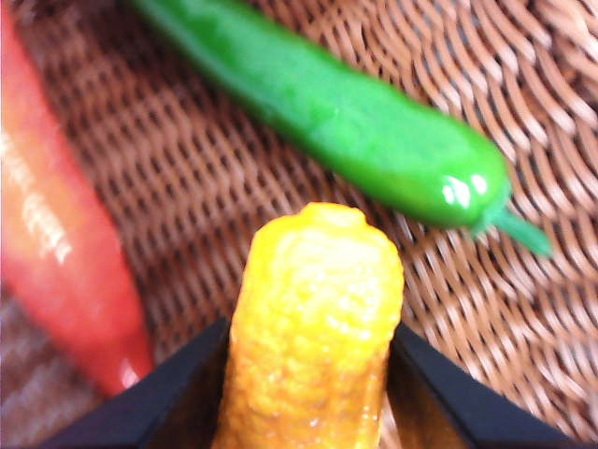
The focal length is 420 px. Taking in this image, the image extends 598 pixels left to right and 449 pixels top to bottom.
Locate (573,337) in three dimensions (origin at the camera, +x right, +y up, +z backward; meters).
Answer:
(0.085, -0.036, -0.136)

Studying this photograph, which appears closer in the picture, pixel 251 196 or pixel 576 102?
pixel 576 102

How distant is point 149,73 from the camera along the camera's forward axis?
0.148 meters

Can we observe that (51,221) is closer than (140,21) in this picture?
Yes

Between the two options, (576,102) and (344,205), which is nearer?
(576,102)

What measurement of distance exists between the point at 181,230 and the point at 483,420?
0.111 metres

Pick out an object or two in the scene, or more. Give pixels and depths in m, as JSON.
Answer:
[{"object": "glossy green chili pepper", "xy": [346, 116], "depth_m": 0.122}, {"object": "long yellow-orange bumpy corn cob", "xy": [313, 327], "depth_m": 0.085}]

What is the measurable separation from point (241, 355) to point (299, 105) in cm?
7.2

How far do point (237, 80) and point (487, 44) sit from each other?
0.072 m

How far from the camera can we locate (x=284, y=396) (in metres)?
0.085

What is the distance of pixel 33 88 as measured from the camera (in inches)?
4.50

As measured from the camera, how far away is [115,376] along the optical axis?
0.423ft

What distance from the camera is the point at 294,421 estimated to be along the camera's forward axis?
0.279 ft

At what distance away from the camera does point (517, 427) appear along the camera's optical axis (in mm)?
69

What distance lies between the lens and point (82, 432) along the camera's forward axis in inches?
2.75

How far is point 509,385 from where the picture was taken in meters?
0.149

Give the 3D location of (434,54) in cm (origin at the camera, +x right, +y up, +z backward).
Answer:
(3.9, 5.2, -13.0)

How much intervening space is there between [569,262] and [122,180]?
14.5 centimetres
